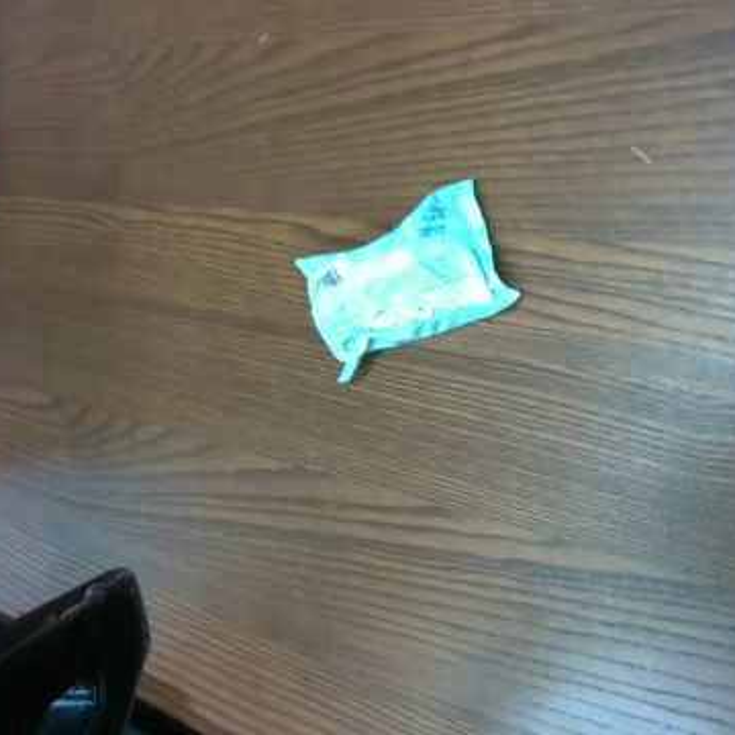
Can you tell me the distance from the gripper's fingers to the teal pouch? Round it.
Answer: ~28 centimeters
